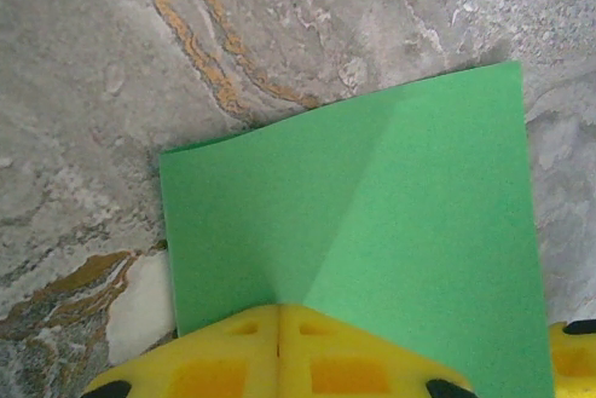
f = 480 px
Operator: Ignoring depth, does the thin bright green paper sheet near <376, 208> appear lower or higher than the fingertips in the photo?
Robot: higher
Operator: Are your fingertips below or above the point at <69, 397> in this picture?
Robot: above
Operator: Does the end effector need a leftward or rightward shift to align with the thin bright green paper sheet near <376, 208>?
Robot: right
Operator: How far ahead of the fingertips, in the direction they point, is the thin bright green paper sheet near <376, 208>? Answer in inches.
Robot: 0.7
